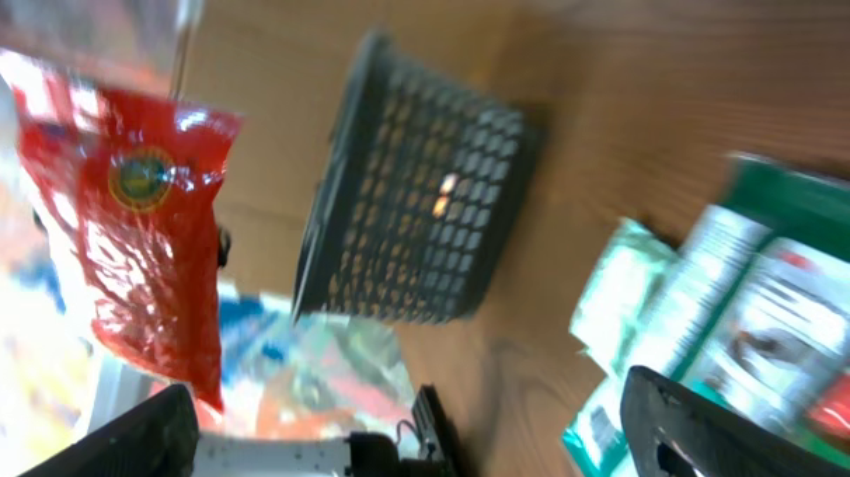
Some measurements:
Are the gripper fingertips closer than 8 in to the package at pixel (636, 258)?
no
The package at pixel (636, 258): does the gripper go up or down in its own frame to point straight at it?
down
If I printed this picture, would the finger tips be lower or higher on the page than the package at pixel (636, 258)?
lower
